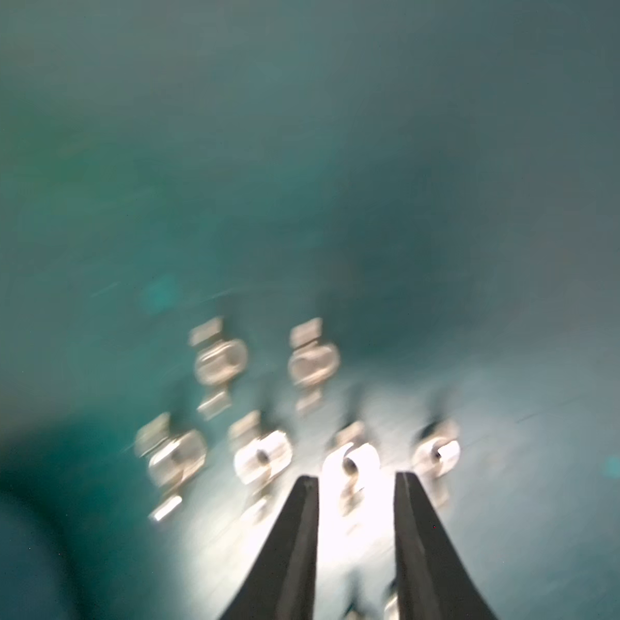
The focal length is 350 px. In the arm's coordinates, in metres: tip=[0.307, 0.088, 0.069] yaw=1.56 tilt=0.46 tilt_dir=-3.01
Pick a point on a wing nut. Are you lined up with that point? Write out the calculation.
Wing nut: pixel (359, 456)
Spot straight below the gripper: (343, 427)
Error right in the picture ~ 0.008 m
Error up in the picture ~ -0.012 m
Picture right, in the arm's axes = (cos(yaw), sin(yaw)) = (cos(1.56), sin(1.56)) = (0.011, 1.000)
Picture up, in the arm's axes = (-sin(yaw), cos(yaw)) = (-1.000, 0.011)
Move = error right * picture right + error up * picture up = 0.008 * (0.011, 1.000) + (-0.012) * (-1.000, 0.011) = (0.012, 0.008) m
New position = tip + move = (0.307, 0.088) + (0.012, 0.008) = (0.319, 0.096) m
Length of the move = sqrt(0.012**2 + 0.008**2) = 0.014 m
Lined up (within 0.02 m)? 0.014 < 0.02, so yes
